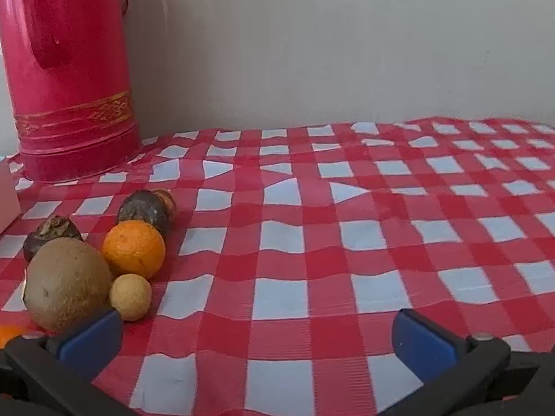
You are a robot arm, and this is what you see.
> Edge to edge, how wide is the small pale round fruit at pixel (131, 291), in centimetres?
About 2.2 cm, judging by the image.
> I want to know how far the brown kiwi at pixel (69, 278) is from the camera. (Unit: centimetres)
Estimated at 19.1 cm.
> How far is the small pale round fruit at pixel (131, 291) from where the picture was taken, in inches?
That's 8.1 in.
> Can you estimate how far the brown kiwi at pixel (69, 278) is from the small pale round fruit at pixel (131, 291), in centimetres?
roughly 3.3 cm
